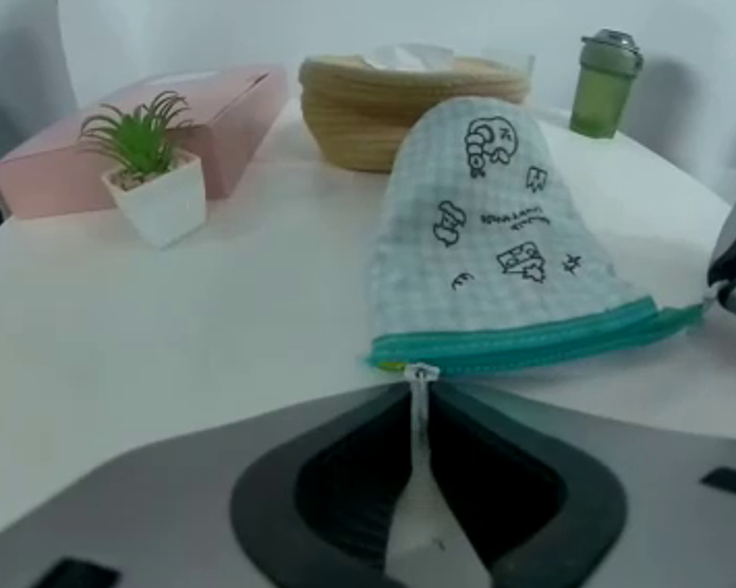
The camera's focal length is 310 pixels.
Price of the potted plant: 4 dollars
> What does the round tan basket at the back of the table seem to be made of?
It seems to be made of woven or coiled rope-like fibre.
> I want to know how far the teal zipper @ (538, 338) is from the camera. In centimeters, please. Format: JSON
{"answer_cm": 11.8}
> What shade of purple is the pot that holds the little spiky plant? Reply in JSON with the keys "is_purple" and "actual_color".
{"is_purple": false, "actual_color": "white"}
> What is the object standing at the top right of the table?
It is a green cup or bottle with a dark lid.
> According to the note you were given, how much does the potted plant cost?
The potted plant costs 4 dollars.
